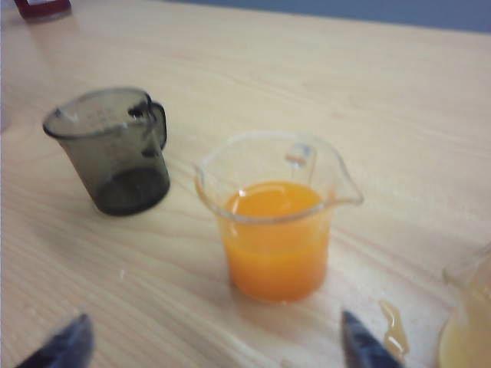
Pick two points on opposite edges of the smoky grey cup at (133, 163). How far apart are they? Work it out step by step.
Real span ≈ 8.0 cm
Opposite edges: (85, 93), (160, 201)
Span in the image = √((160 − 85)² + (201 − 93)²) = 131 px
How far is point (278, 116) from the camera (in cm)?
29.5
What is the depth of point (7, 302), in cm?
17.8
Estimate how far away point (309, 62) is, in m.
0.377
